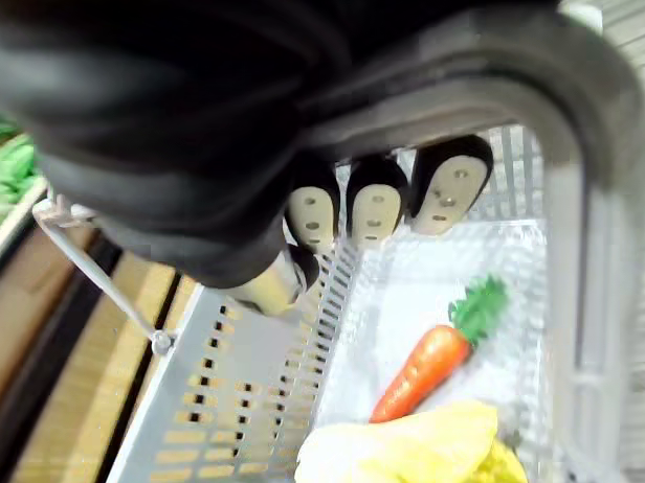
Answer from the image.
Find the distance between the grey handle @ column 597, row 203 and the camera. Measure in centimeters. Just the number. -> 5.3
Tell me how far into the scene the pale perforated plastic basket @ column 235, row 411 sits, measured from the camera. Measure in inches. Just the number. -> 9.7
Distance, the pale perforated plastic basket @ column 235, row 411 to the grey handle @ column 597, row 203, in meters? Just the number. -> 0.268
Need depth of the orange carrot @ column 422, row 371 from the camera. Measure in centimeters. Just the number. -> 28.1
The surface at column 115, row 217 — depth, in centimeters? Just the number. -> 5.9
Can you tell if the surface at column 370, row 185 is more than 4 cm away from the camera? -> Yes.
